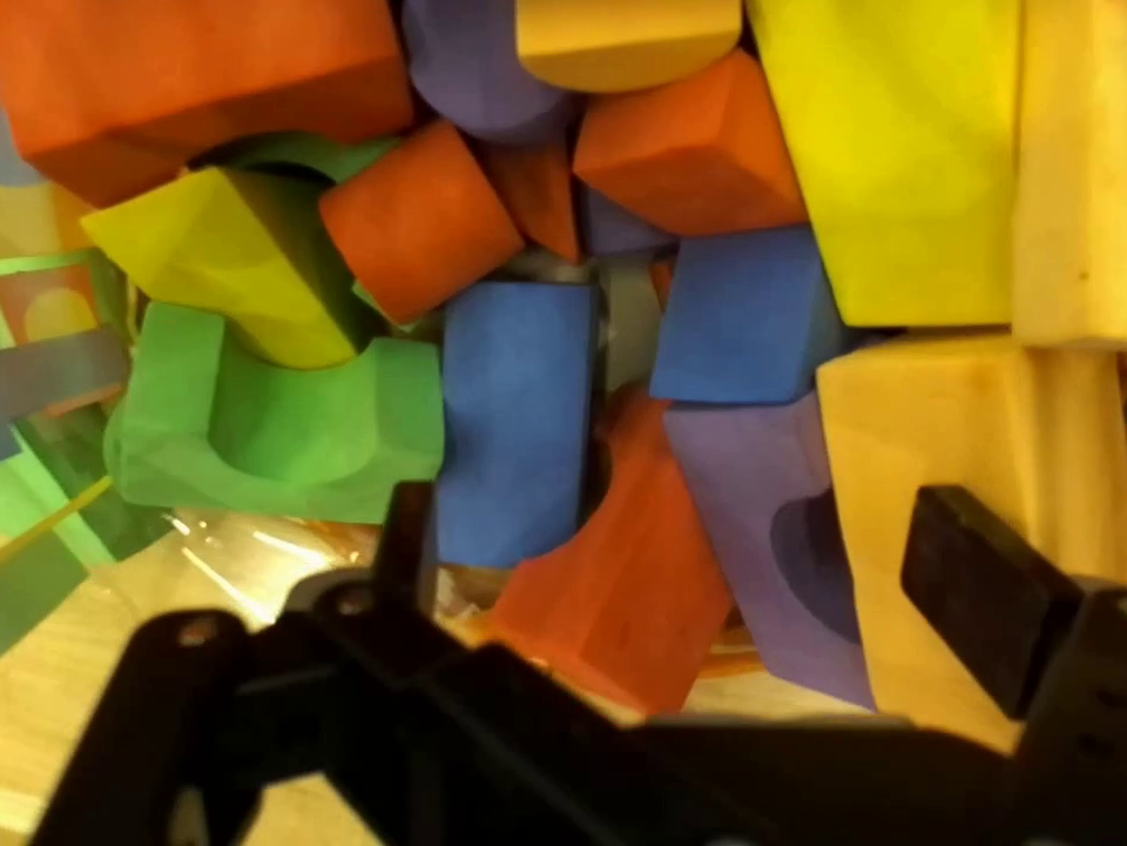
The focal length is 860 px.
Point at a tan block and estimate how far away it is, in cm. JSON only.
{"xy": [940, 421], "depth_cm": 15.1}
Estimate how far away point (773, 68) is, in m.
0.149
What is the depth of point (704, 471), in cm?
19.1
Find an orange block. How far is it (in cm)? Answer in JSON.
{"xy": [625, 581], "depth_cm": 19.2}
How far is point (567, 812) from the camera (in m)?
0.074
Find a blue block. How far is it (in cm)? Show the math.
Position in the image: (514, 424)
Opposite edges: (506, 566), (524, 284)
Span in the image = √((524 − 506)² + (566 − 284)²) = 283 px
True span ≈ 6.7 cm
Depth = focal length × true span / span in the image = 860 × 6.7 / 283 = 20.4 cm
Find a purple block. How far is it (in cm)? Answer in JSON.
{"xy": [760, 528], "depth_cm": 18.8}
